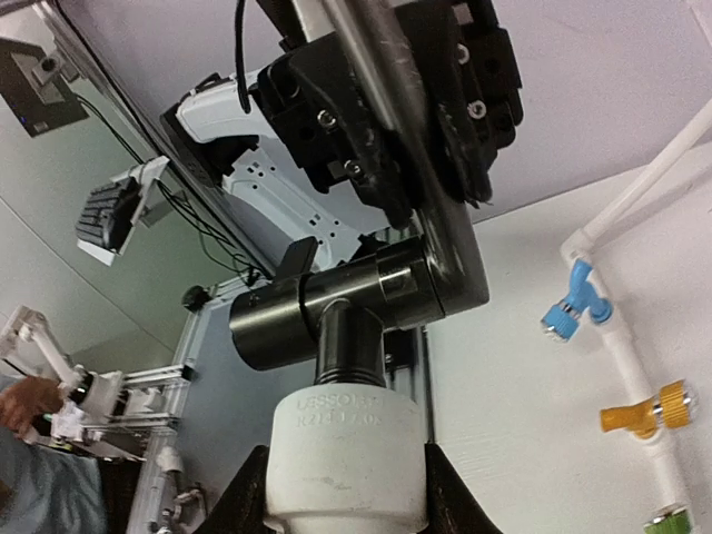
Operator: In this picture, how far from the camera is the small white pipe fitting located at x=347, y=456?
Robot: 6.8cm, roughly.
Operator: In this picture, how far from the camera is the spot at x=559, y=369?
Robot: 41.6cm, roughly.
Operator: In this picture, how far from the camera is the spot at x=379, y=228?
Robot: 72.0cm, roughly.
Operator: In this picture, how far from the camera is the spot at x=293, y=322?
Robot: 11.8cm, roughly.
